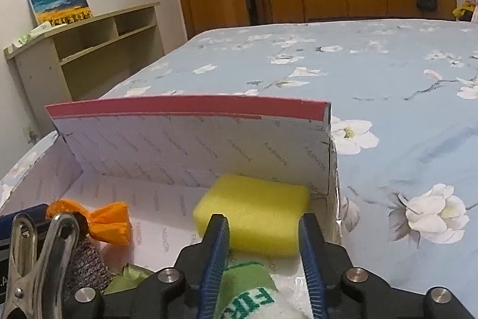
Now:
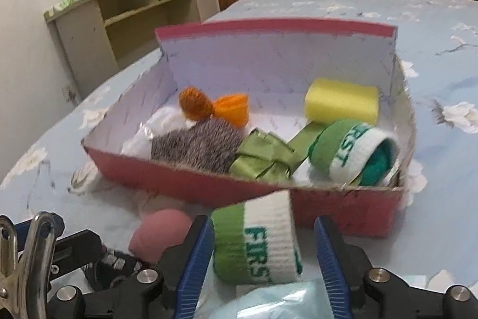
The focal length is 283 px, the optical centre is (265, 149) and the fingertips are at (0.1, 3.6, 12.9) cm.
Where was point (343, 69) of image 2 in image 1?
[257, 162]
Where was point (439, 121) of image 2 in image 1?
[399, 233]
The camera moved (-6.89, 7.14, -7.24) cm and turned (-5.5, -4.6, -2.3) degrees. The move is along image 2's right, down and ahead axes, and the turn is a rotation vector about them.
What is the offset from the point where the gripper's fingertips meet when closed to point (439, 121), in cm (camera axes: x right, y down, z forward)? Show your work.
Same point in image 1: (399, 233)
Lens distortion: too large to triangulate
Depth ≈ 24.3 cm
Right of the camera ≈ 17.4 cm
Down from the camera ≈ -2.8 cm
From the fingertips = (right, down, depth) - fingertips = (17.4, -2.8, 24.3) - (0.1, 3.6, 12.9) = (17.3, -6.4, 11.4) cm
Between the fingers? no
